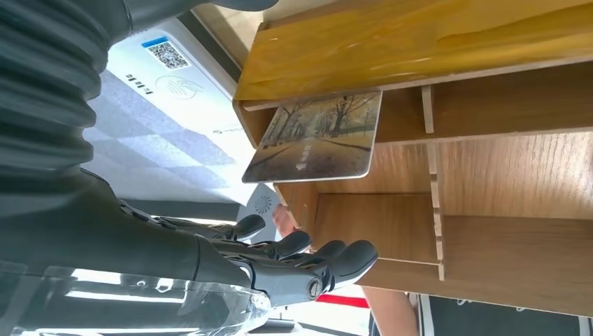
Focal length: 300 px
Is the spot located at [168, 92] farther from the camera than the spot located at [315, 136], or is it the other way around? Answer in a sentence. Given the spot located at [168, 92] and the spot located at [315, 136], the farther one from the lens is the spot located at [168, 92].
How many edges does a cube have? A cube has twelve edges.
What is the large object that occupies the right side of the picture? It is a wooden shelving unit with several compartments.
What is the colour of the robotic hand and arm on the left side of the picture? The robotic hand and arm are black.
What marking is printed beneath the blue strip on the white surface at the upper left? A square QR code
